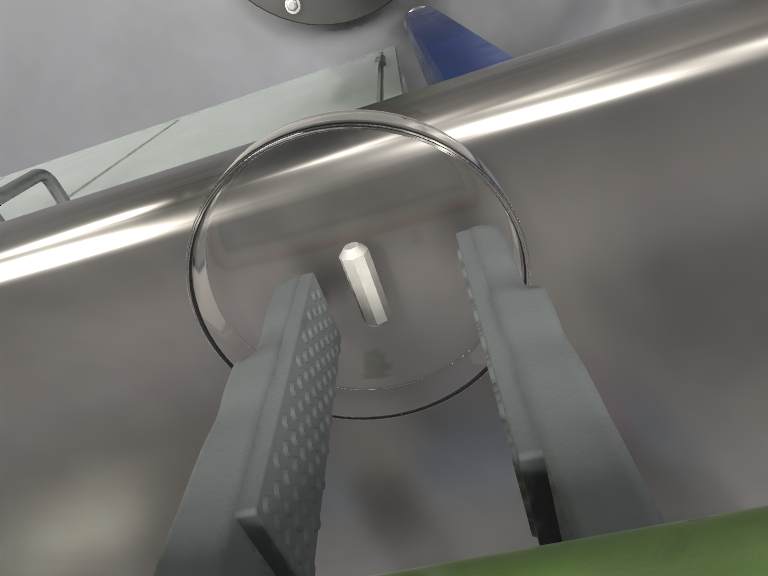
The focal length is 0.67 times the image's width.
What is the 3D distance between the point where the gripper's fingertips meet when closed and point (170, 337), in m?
0.072

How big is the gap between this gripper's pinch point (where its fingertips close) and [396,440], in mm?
69

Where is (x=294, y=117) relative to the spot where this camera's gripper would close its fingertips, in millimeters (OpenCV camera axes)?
(-100, -178, 419)

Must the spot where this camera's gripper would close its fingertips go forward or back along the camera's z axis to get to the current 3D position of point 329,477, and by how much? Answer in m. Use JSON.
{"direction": "forward", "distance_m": 0.045}

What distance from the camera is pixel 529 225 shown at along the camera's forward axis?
140mm

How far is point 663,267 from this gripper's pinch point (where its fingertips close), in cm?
7.6

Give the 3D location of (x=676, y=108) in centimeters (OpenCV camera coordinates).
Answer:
(7.0, -4.3, 12.4)

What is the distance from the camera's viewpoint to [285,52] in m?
0.944

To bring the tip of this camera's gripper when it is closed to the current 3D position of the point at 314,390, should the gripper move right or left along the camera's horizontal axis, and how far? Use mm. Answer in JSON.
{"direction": "left", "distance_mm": 17}

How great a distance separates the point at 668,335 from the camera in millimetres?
158

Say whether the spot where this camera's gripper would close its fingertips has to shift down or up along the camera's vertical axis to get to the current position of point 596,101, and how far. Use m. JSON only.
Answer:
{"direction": "up", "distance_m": 0.038}

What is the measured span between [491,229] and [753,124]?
6.9cm

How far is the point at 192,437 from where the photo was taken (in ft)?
0.592

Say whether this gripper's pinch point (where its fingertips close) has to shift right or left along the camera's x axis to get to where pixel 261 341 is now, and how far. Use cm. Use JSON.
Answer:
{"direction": "left", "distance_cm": 2.9}

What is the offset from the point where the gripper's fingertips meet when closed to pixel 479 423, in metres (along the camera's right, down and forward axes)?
(0.030, 0.052, 0.031)

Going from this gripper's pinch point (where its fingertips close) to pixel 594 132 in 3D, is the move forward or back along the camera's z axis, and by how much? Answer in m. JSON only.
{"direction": "back", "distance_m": 0.019}

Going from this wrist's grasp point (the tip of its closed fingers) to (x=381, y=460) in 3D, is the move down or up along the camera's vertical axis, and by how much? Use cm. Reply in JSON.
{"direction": "down", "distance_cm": 6.8}

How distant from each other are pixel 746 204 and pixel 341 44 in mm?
918

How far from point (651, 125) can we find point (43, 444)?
21.4 cm

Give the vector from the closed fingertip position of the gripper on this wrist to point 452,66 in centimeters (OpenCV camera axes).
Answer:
(4.2, -14.0, 19.9)
